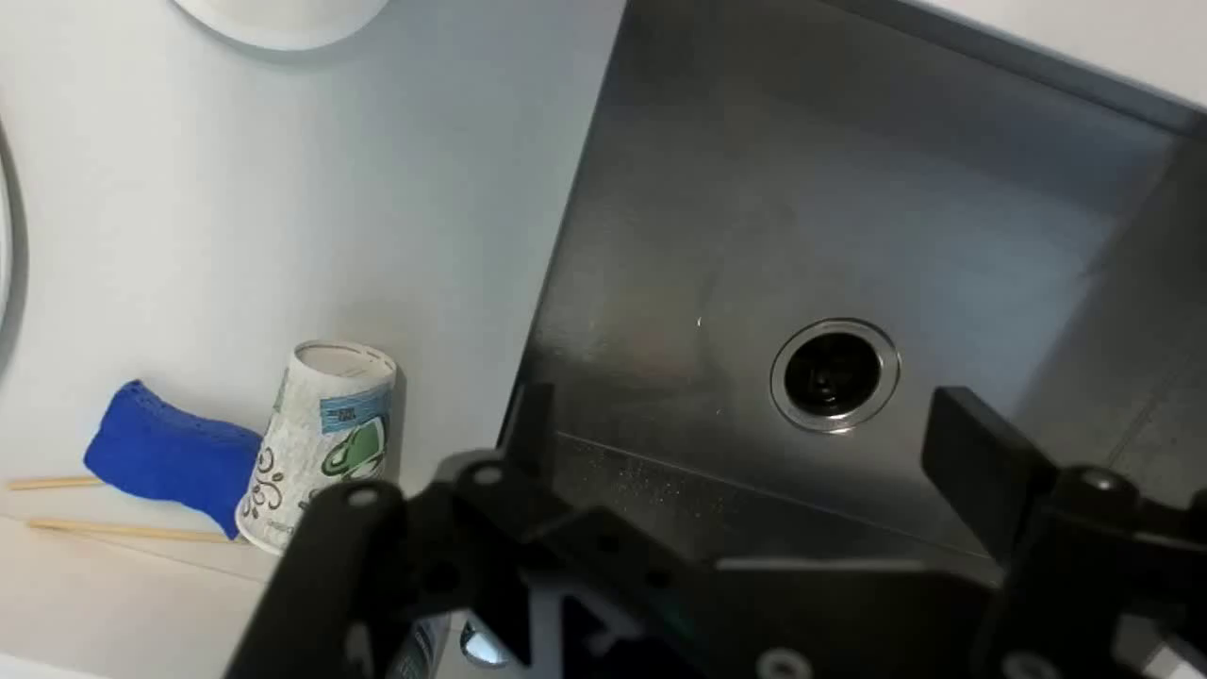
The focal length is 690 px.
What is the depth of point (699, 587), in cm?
8.4
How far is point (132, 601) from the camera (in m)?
0.488
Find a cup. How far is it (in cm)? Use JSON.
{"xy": [325, 433], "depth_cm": 39.8}
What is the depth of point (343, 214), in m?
0.416
